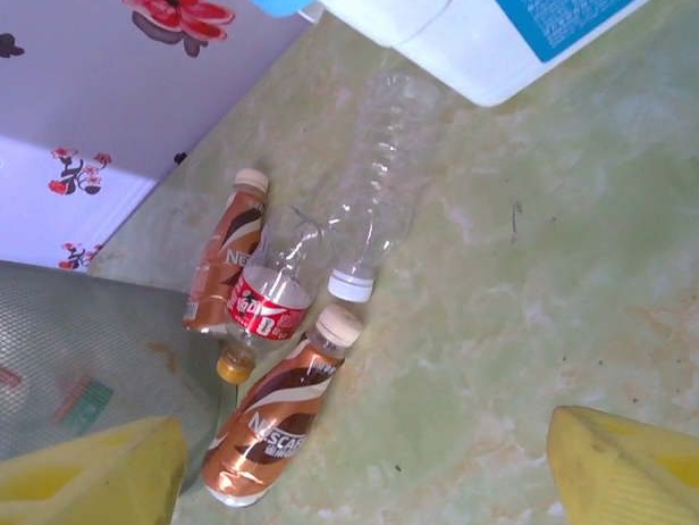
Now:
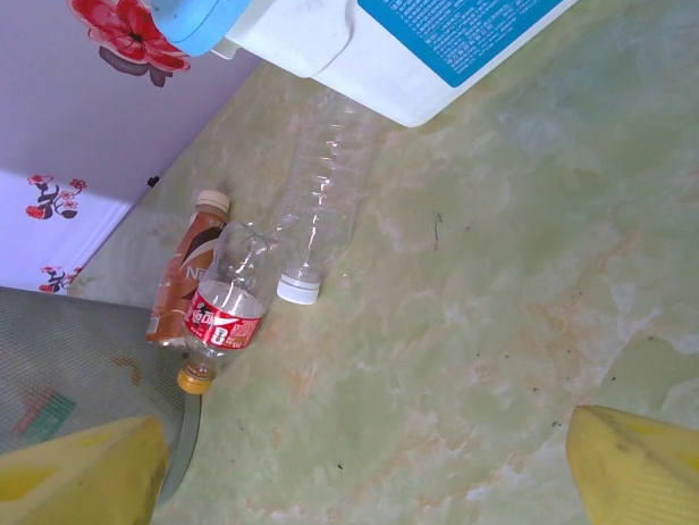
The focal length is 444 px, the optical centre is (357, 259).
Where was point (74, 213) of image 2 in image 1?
[97, 188]
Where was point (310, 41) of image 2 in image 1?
[406, 3]
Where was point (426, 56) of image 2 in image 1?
[523, 25]
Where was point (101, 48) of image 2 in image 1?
[134, 13]
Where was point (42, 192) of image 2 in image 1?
[66, 166]
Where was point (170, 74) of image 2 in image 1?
[205, 43]
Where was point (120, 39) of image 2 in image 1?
[155, 3]
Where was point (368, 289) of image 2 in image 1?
[431, 281]
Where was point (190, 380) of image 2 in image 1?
[230, 369]
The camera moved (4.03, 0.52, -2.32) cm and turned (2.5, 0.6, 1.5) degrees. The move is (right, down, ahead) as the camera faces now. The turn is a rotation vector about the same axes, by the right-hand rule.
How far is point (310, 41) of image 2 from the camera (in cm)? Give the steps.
Same point in image 1: (406, 3)
Lens distortion: small
Corrected for the turn = (406, 3) rotated by (-2.5, -0.6, -1.5) degrees = (394, 27)
Shift in x = 394 − 310 = 84 px
Pixels from centre = 394 − 357 = 37 px
Depth = (focal length × move right − pixels from centre × move ahead) ÷ shift = (444 × 4.03 − 37 × (-2.32)) ÷ 84 = (1789.32 − (-85.84)) ÷ 84 = 1875.16 ÷ 84 = 22.3 cm
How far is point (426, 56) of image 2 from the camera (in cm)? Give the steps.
Same point in image 1: (523, 25)
Lens distortion: small
Corrected for the turn = (523, 25) rotated by (-2.5, -0.6, -1.5) degrees = (508, 46)
Shift in x = 508 − 426 = 82 px
Pixels from centre = 508 − 357 = 151 px
Depth = (focal length × move right − pixels from centre × move ahead) ÷ shift = (444 × 4.03 − 151 × (-2.32)) ÷ 82 = (1789.32 − (-350.32)) ÷ 82 = 2139.64 ÷ 82 = 26.1 cm
